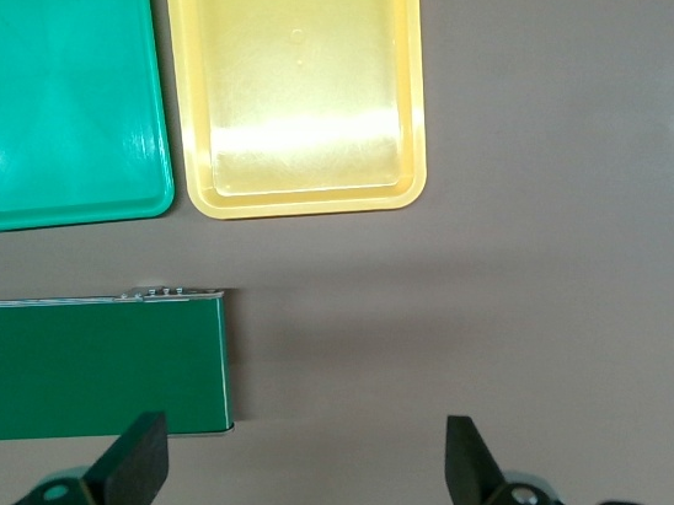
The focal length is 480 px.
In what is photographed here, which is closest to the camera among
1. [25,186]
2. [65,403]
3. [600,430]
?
[65,403]

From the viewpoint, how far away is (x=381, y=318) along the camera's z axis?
0.572 meters

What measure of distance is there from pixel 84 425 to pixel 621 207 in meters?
0.659

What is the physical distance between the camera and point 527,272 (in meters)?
0.564

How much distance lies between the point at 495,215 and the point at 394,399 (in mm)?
255

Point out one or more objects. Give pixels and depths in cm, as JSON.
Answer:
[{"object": "yellow tray", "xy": [407, 80], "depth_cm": 52.0}]

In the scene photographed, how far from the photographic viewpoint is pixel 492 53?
532mm

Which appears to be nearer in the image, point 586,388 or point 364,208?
point 364,208

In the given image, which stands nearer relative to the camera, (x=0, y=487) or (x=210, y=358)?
(x=210, y=358)

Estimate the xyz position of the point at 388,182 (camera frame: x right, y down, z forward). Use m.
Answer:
(0.059, -0.081, 0.553)

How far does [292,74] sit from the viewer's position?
53.5 cm

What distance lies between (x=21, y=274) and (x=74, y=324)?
128mm

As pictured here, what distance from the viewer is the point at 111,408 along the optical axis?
515mm

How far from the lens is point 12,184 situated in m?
0.553

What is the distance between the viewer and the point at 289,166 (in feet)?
1.804

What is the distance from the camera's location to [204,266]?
56.5cm

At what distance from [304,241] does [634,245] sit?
1.289 ft

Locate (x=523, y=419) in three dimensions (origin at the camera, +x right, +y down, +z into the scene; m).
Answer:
(0.233, 0.209, 0.589)
